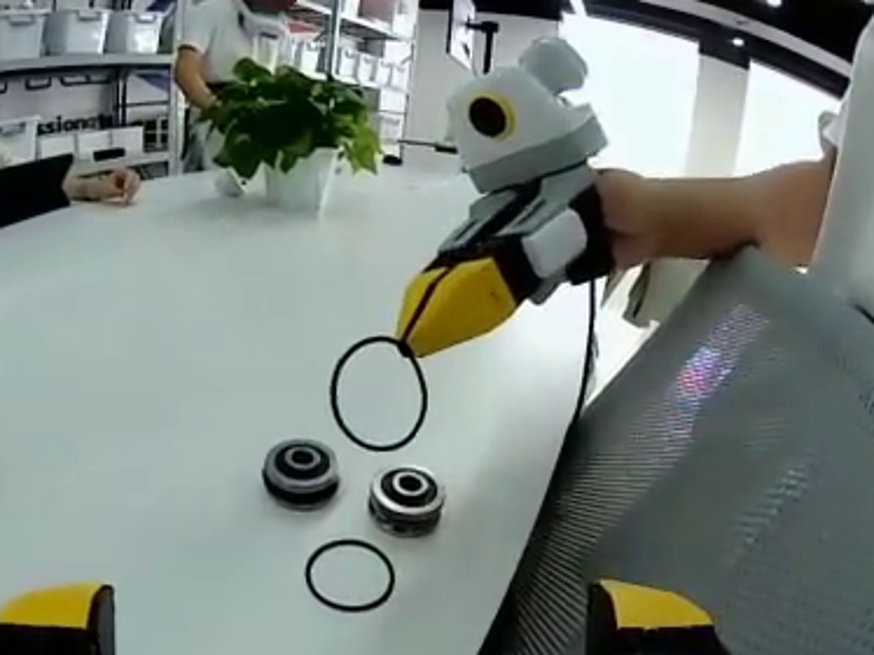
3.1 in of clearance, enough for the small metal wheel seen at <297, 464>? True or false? true
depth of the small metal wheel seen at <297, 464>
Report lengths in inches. 10.8
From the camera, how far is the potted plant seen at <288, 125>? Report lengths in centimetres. 83.1
